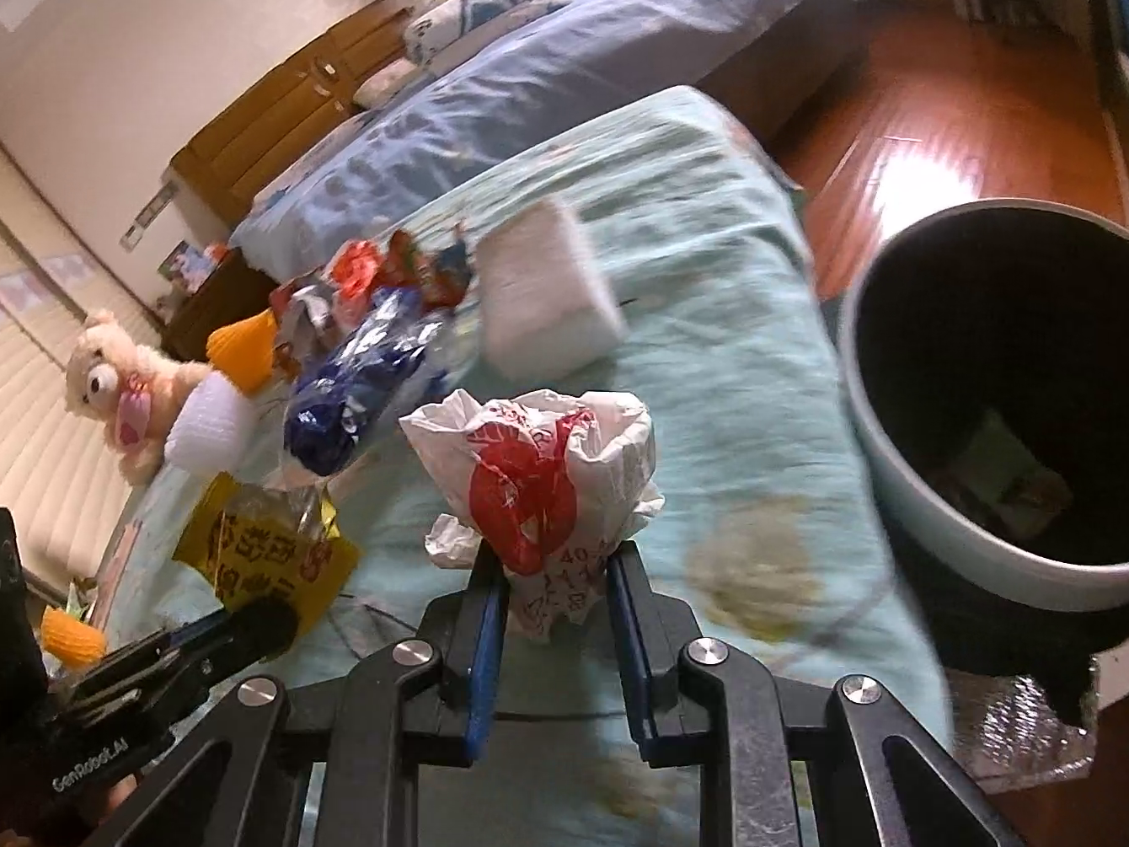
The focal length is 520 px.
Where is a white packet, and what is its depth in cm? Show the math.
Position in the image: (542, 289)
Opposite edges: (479, 324), (600, 265)
Size in pixels = sqrt((600 - 479)^2 + (324 - 265)^2) = 135 px
Actual size: about 5.2 cm
Depth = focal length * actual size / size in pixels = 520 * 5.2 / 135 = 20.0 cm
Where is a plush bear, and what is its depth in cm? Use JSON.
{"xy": [120, 383], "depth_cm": 46.7}
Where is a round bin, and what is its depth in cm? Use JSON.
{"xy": [962, 522], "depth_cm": 11.7}
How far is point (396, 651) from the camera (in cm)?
7.8
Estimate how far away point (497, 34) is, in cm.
145.2
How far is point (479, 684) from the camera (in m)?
0.075
